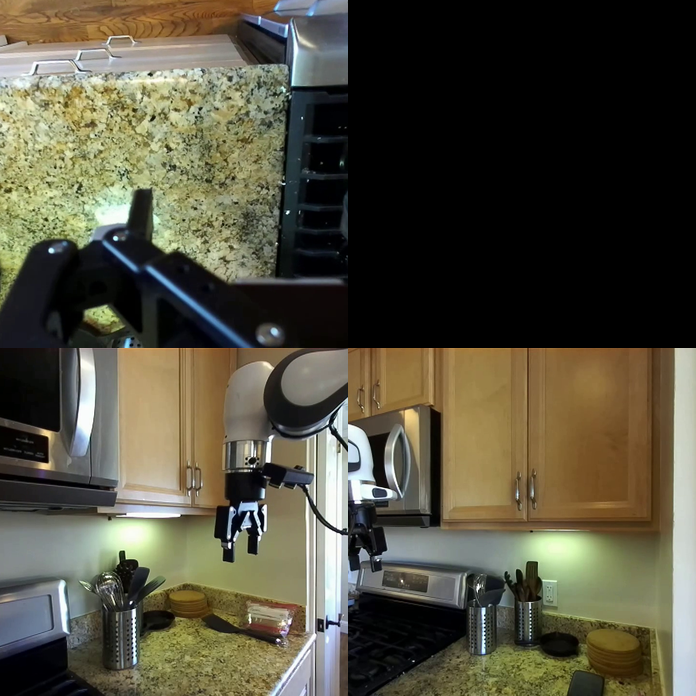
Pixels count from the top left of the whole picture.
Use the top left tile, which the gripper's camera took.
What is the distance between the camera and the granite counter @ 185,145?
around 56.4 cm
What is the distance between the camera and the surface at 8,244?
around 67.8 cm
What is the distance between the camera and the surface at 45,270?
around 9.8 cm
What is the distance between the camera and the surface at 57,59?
around 83.3 cm
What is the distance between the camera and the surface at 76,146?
around 57.9 cm
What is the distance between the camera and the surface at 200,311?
around 7.8 cm
